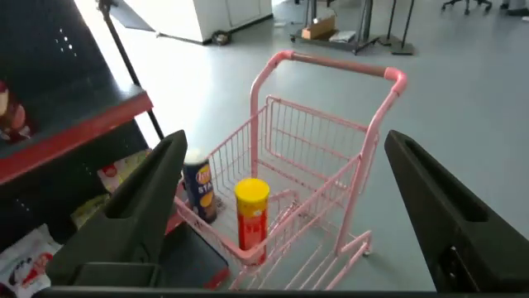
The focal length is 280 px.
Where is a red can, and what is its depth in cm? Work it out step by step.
Pixel: (250, 219)
Edges: (237, 213), (266, 213)
Apparent span = 266 - 237 = 29 px
True span ≈ 5.6 cm
Depth = focal length × true span / apparent span = 280 × 5.6 / 29 = 54.1 cm
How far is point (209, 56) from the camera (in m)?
3.37
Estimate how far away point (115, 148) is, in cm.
101.8
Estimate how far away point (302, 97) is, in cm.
247.1
